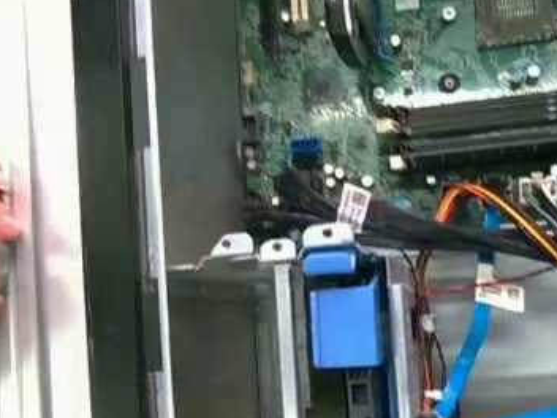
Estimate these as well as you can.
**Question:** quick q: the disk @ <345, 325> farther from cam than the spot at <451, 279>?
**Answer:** no

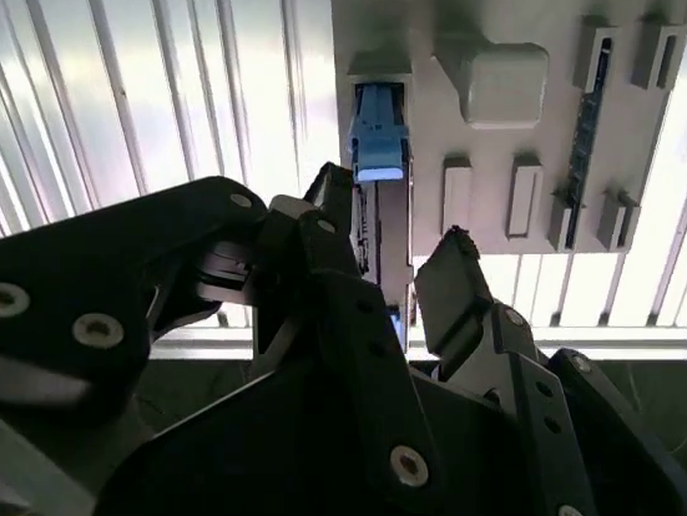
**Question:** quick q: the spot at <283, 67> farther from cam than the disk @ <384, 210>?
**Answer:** yes

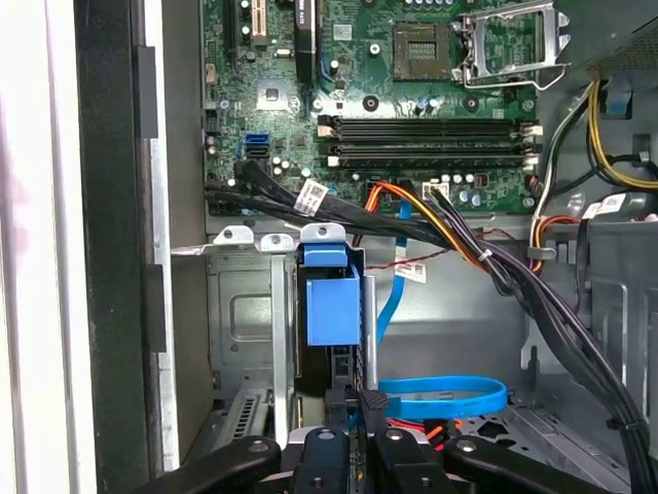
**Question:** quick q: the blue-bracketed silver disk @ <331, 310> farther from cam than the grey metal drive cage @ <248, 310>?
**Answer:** no

